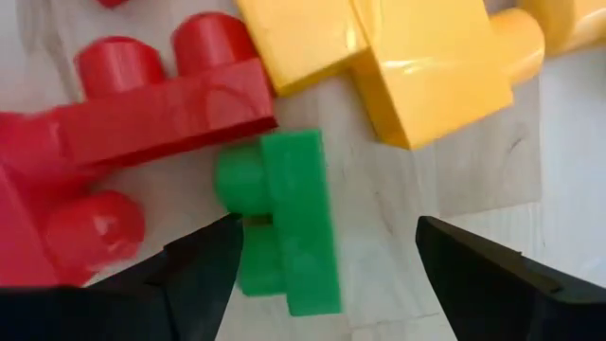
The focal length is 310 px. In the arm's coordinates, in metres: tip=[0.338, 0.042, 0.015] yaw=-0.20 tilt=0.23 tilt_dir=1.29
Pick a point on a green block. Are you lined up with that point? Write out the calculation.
Green block: at (270, 181)
Going straight down, the gripper lands at: (333, 224)
Error right in the picture ≈ -0.022 m
Error up in the picture ≈ 0.016 m
Picture right, in the arm's axes = (cos(yaw), sin(yaw)) = (cos(-0.20), sin(-0.20)) = (0.980, -0.199)
Picture up, in the arm's axes = (-sin(yaw), cos(yaw)) = (0.199, 0.980)
Move = error right * picture right + error up * picture up = -0.022 * (0.980, -0.199) + 0.016 * (0.199, 0.980) = (-0.018, 0.020) m
Target = tip + move = (0.338, 0.042) + (-0.018, 0.020) = (0.320, 0.062) m
Length of the move = sqrt((-0.018)^2 + 0.020^2) = 0.027 m
Lined up (within 0.02 m)? 0.027 >= 0.02, so no
